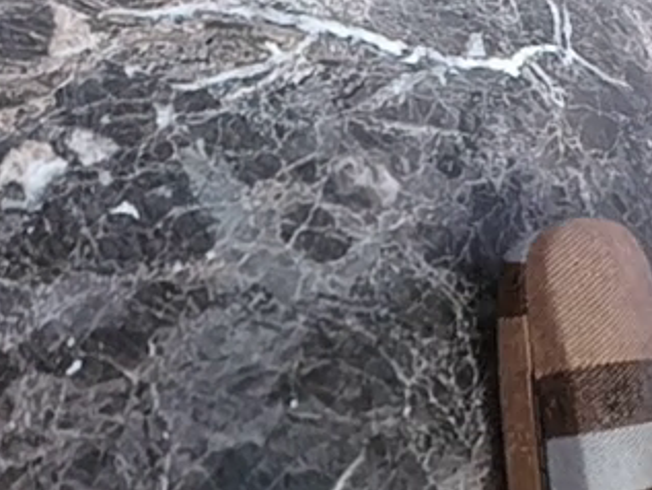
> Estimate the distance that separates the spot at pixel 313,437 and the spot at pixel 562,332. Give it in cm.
6.5 cm
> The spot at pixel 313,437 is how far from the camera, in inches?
6.1 in
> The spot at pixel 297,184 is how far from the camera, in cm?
17.4 cm
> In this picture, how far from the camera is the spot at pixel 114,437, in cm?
13.1 cm
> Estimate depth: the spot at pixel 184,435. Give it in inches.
5.5 in
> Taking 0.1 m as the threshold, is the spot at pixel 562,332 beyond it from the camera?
Yep
